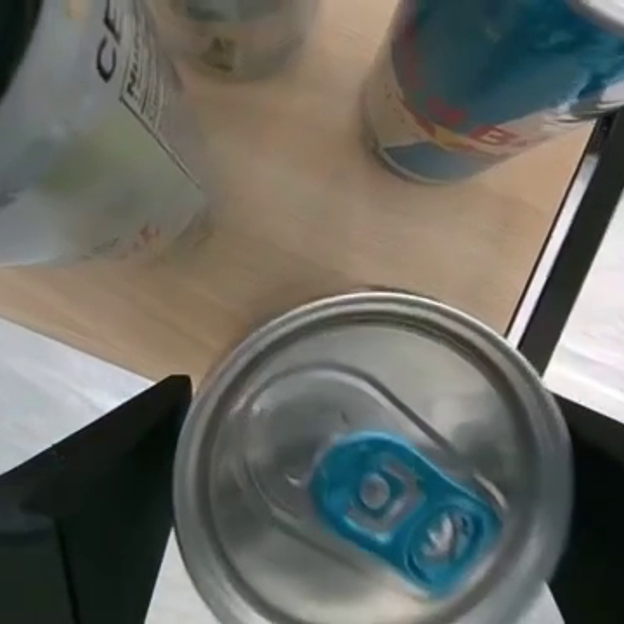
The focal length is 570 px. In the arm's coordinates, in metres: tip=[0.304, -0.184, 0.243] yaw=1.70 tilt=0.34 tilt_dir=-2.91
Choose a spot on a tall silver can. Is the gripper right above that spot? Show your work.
Tall silver can: pixel (373, 468)
Going straight down, the gripper lands at: (353, 407)
Offset right in the image ~ 0.000 m
Offset up in the image ~ -0.001 m
Image right, in the arm's axes = (cos(yaw), sin(yaw)) = (cos(1.70), sin(1.70)) = (-0.129, 0.992)
Image up, in the arm's axes = (-sin(yaw), cos(yaw)) = (-0.992, -0.129)
Move = offset right * image right + offset up * image up = 0.000 * (-0.129, 0.992) + (-0.001) * (-0.992, -0.129) = (0.001, 0.000) m
Goal = tip + move = (0.304, -0.184) + (0.001, 0.000) = (0.305, -0.184) m
Length of the move = sqrt(0.001**2 + 0.000**2) = 0.001 m
Lined up (within 0.02 m)? 0.001 < 0.02, so yes
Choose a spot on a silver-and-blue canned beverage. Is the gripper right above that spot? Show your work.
Silver-and-blue canned beverage: pixel (500, 70)
Going straight down, the gripper lands at: (353, 407)
Offset right in the image ~ 0.024 m
Offset up in the image ~ 0.060 m
Image right, in the arm's axes = (cos(yaw), sin(yaw)) = (cos(1.70), sin(1.70)) = (-0.129, 0.992)
Image up, in the arm's axes = (-sin(yaw), cos(yaw)) = (-0.992, -0.129)
Move = offset right * image right + offset up * image up = 0.024 * (-0.129, 0.992) + 0.060 * (-0.992, -0.129) = (-0.063, 0.016) m
Goal = tip + move = (0.304, -0.184) + (-0.063, 0.016) = (0.241, -0.168) m
Length of the move = sqrt((-0.063)**2 + 0.016**2) = 0.065 m
Lined up (within 0.02 m)? 0.065 >= 0.02, so no
